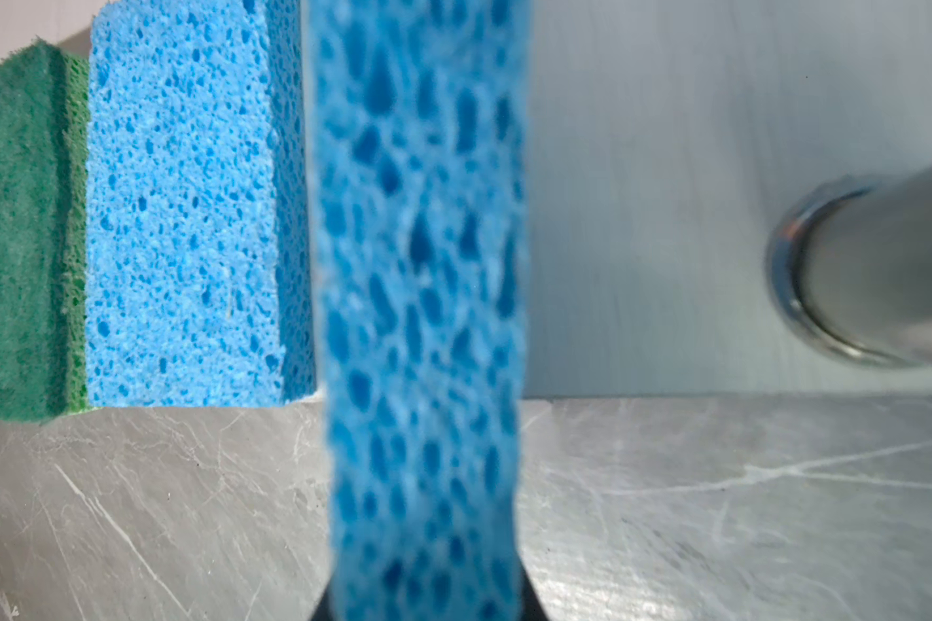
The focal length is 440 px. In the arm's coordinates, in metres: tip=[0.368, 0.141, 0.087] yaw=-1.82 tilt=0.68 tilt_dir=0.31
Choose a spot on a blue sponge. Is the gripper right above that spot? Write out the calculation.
Blue sponge: at (200, 288)
Where the gripper would land: (447, 483)
Offset right in the image: about -0.076 m
Offset up in the image: about 0.043 m
Image right, in the arm's axes = (cos(yaw), sin(yaw)) = (cos(-1.82), sin(-1.82)) = (-0.247, -0.969)
Image up, in the arm's axes = (-sin(yaw), cos(yaw)) = (0.969, -0.247)
Move = offset right * image right + offset up * image up = -0.076 * (-0.247, -0.969) + 0.043 * (0.969, -0.247) = (0.060, 0.063) m
Goal = tip + move = (0.368, 0.141) + (0.060, 0.063) = (0.428, 0.204) m
Distance to move = sqrt(0.060^2 + 0.063^2) = 0.087 m
Lined up (within 0.02 m)? 0.087 >= 0.02, so no
